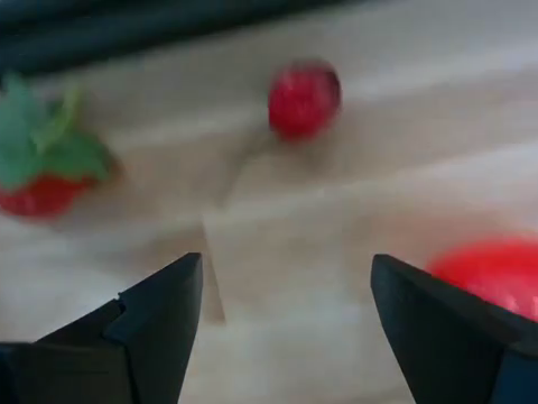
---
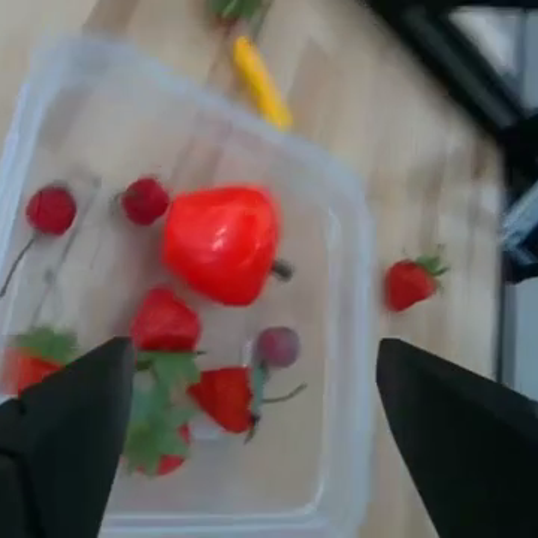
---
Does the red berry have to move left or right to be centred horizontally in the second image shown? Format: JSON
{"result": "right"}
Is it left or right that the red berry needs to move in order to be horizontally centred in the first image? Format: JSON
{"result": "right"}
